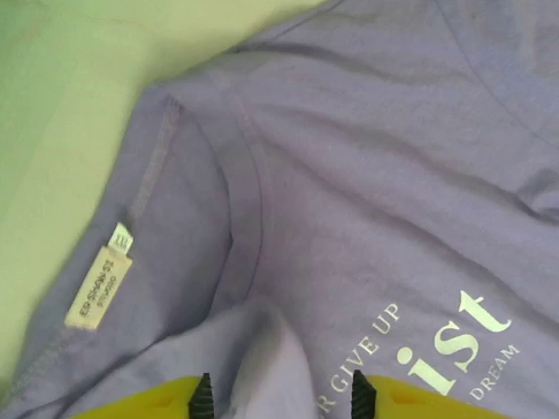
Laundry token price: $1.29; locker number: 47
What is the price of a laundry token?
$1.29
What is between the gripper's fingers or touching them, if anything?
A raised fold of purple fabric
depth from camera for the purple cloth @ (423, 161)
It's 261 mm away.
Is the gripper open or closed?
The gripper is open, with a gap between its two fingers.
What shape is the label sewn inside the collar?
A rectangle
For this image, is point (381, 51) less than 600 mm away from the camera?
Yes.
